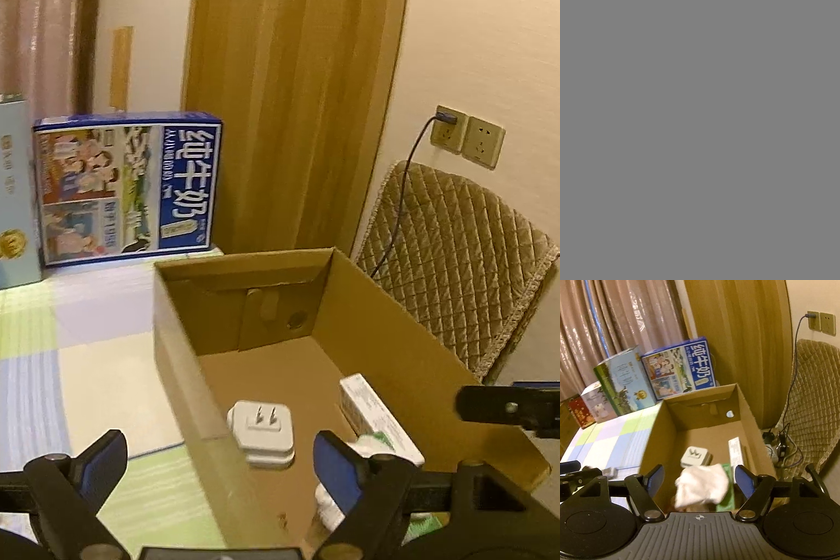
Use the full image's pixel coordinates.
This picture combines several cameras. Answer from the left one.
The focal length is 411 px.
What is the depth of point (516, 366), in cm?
66.7
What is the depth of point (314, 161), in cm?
80.5
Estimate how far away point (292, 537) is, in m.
0.315
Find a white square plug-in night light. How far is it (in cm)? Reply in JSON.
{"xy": [261, 433], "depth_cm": 36.2}
